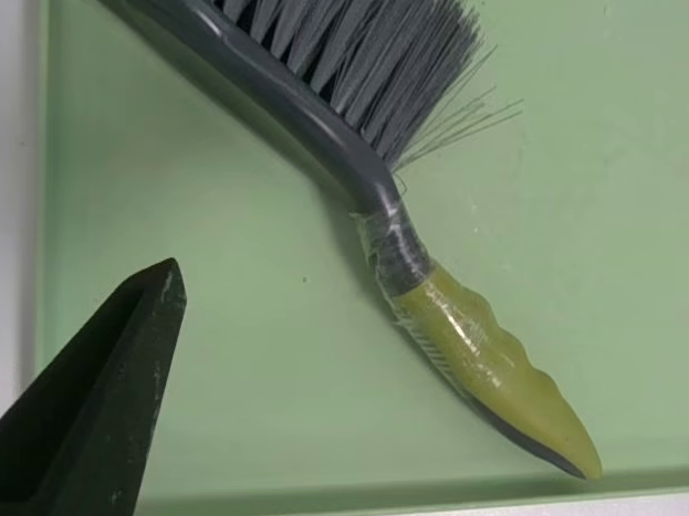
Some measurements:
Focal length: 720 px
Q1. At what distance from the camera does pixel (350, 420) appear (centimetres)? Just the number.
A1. 26.9

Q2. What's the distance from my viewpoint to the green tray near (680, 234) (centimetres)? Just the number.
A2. 30.4

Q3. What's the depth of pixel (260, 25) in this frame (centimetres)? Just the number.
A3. 22.0

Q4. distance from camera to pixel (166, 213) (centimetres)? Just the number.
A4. 25.2

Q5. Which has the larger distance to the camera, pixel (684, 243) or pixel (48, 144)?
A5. pixel (684, 243)

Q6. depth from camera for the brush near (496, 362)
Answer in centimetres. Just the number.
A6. 25.4

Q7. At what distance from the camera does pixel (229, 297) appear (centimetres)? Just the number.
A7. 25.8

